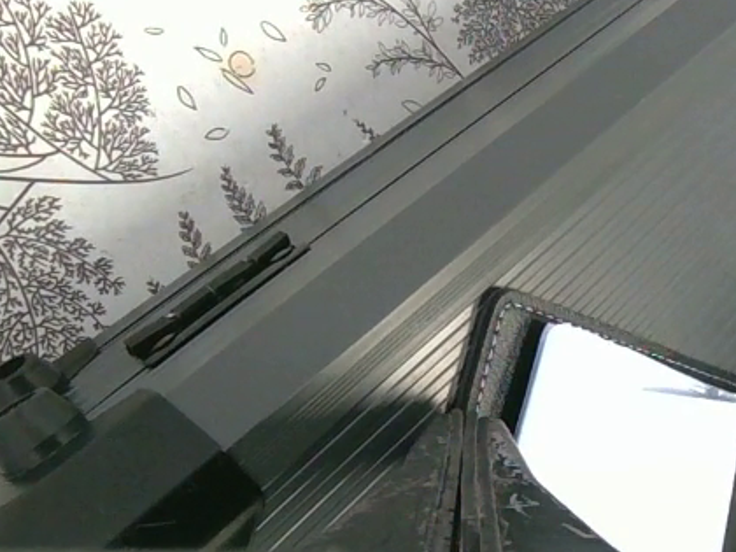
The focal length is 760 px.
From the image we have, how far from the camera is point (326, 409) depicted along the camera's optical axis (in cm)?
13.9

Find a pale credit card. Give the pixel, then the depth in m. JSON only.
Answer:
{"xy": [635, 454], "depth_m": 0.162}

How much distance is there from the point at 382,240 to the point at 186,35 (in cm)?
10.5

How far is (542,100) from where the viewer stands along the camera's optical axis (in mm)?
169

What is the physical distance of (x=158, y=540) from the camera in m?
0.128

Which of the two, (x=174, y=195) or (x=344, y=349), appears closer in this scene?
(x=344, y=349)

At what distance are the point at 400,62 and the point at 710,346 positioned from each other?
0.135 m

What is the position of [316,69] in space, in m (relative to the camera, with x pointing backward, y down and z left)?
(-0.240, -0.062, 0.015)

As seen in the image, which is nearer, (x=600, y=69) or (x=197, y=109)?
(x=600, y=69)

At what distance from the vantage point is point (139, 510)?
0.126 metres

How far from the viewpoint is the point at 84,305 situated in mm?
212

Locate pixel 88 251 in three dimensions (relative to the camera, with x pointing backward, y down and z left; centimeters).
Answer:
(-21.2, -0.6, 7.3)

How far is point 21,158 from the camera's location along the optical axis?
20.4 cm

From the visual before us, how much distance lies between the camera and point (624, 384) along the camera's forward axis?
16.0cm

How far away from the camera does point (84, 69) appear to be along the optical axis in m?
0.209

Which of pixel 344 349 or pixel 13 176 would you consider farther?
pixel 13 176

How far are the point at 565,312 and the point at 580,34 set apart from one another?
8.9 centimetres

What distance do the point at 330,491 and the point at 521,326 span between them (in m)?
0.050
